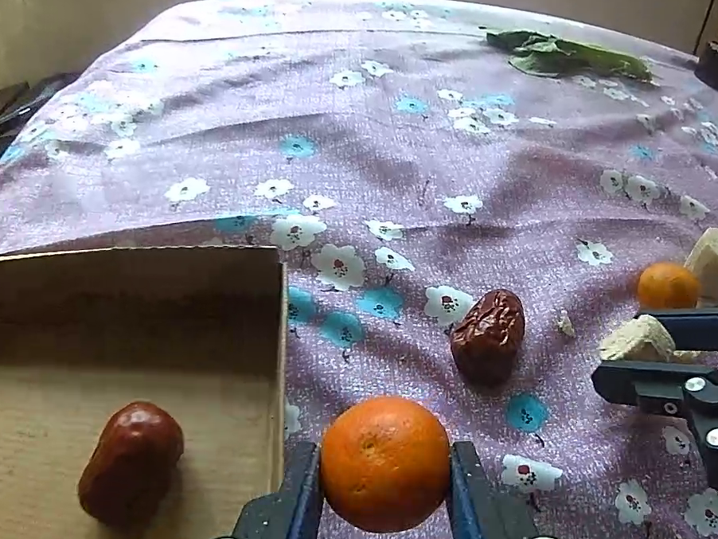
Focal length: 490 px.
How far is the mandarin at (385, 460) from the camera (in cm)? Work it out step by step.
Actual size ≈ 3.3 cm
Edge pixels: (385, 396), (385, 532)
Size in pixels = 532 − 396 = 136 px
Distance = focal length × actual size / size in pixels = 490 × 3.3 / 136 = 11.9 cm
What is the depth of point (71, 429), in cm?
17.1
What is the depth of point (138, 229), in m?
0.234
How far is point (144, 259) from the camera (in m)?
0.189
